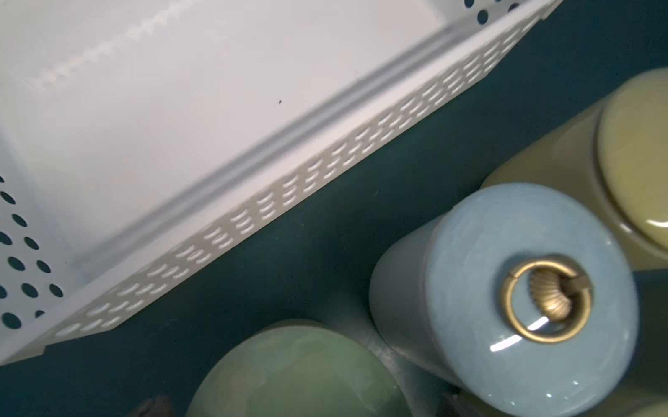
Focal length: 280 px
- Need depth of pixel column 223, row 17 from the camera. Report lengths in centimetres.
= 21.0
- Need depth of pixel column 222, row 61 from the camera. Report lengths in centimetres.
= 20.2
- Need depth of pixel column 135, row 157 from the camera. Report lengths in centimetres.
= 17.6
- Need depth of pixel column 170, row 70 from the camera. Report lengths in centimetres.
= 19.5
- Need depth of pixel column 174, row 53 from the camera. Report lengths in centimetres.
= 19.8
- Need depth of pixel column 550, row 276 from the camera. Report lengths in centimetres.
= 9.5
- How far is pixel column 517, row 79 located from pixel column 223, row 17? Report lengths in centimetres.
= 21.9
